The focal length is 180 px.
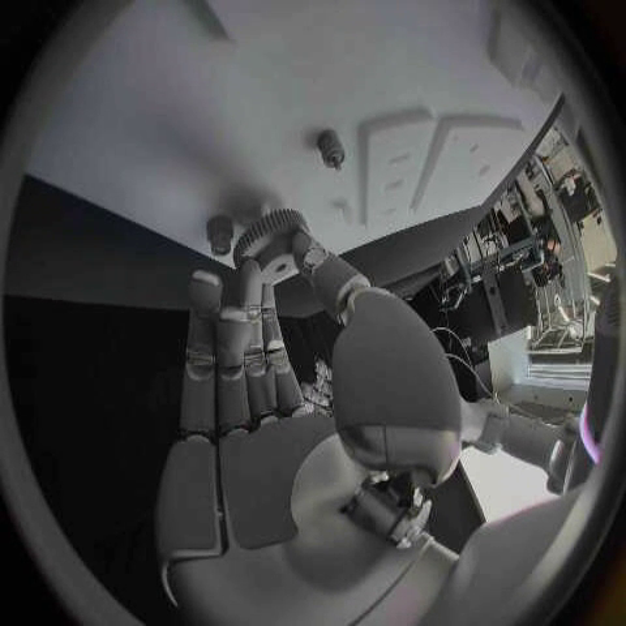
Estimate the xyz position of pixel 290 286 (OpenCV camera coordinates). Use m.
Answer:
(-0.033, -0.040, 0.333)

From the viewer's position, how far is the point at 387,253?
1.071 ft

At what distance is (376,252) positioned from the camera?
0.994 ft

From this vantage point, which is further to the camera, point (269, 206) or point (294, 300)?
point (294, 300)

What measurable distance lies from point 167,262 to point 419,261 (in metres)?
0.562

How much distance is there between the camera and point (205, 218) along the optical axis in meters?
0.119

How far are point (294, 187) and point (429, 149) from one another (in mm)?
116

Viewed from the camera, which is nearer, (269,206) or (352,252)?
(269,206)

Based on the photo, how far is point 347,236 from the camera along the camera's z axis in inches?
8.74

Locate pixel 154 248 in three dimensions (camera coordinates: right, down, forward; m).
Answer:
(-0.143, -0.048, 0.123)

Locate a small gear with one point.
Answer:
(268,238)

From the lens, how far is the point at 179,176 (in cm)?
8.0

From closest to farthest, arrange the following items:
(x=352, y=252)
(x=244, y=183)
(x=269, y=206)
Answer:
(x=244, y=183) < (x=269, y=206) < (x=352, y=252)

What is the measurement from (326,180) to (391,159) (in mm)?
54

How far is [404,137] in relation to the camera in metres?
0.088

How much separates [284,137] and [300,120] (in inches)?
0.50

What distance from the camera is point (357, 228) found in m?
0.207

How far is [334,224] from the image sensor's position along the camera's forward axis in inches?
7.39

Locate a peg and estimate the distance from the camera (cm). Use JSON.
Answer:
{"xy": [219, 235], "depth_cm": 12.0}
